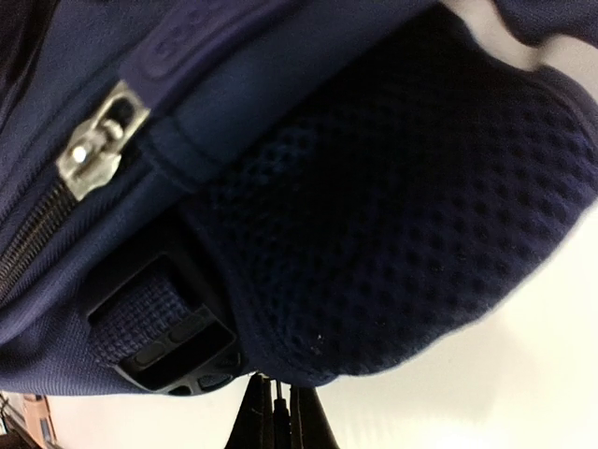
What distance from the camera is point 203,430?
0.15 meters

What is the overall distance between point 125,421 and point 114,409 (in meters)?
0.01

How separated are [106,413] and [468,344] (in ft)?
0.85

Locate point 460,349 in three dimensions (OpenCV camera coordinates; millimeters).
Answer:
(64, 47, 105)

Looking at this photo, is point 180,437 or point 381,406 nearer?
point 381,406

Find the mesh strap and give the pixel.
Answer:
(402,224)

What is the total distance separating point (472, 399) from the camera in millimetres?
100

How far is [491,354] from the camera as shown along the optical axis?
3.90 inches

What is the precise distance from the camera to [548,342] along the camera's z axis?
0.292 feet

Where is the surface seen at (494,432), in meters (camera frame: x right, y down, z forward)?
(0.081, 0.083, 0.093)

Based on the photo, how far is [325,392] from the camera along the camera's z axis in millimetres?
127

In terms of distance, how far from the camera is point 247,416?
6.8 cm

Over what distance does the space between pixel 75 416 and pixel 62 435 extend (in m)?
0.07

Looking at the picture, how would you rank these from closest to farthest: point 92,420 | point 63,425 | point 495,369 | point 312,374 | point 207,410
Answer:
point 312,374 → point 495,369 → point 207,410 → point 92,420 → point 63,425

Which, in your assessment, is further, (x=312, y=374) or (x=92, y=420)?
(x=92, y=420)

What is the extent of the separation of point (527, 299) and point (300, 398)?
0.09 m

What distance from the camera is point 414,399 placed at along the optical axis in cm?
11.0

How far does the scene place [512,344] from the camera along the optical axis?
96mm
